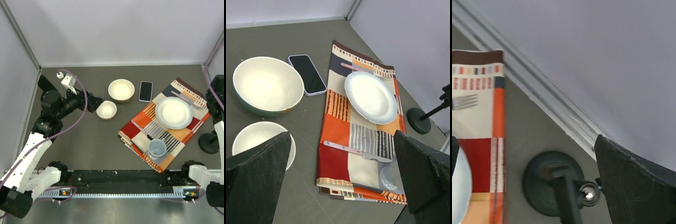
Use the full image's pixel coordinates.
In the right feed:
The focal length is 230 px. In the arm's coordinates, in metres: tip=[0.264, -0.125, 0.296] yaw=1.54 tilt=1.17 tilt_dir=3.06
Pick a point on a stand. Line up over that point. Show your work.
Stand: at (544, 192)
Going straight down, the gripper lands at: (510, 164)
Offset right in the picture ≈ 0.058 m
Offset up in the picture ≈ -0.048 m
Picture right, in the arm's axes = (cos(yaw), sin(yaw)) = (cos(1.54), sin(1.54)) = (0.031, 1.000)
Picture up, in the arm's axes = (-sin(yaw), cos(yaw)) = (-1.000, 0.031)
Move = offset right × picture right + offset up × picture up = 0.058 × (0.031, 1.000) + (-0.048) × (-1.000, 0.031) = (0.050, 0.057) m
Goal = tip + move = (0.264, -0.125) + (0.050, 0.057) = (0.314, -0.068) m
Distance to move = √(0.050² + 0.057²) = 0.076 m
Lined up already (within 0.02 m)? 0.076 ≥ 0.02, so no
